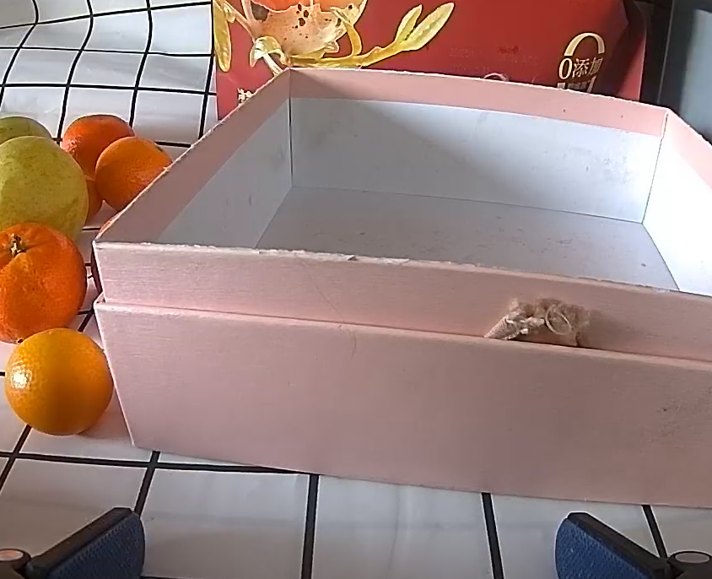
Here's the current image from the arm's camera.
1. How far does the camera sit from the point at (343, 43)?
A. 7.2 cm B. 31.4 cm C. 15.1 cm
B.
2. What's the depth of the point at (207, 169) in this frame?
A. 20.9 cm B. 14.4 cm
A.
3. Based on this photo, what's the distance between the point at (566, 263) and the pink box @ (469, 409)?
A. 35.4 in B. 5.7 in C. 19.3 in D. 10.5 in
B.
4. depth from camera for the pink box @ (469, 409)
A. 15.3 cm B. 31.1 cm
A.
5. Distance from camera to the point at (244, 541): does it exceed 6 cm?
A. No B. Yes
B.
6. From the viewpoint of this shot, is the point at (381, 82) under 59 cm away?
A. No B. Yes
B.
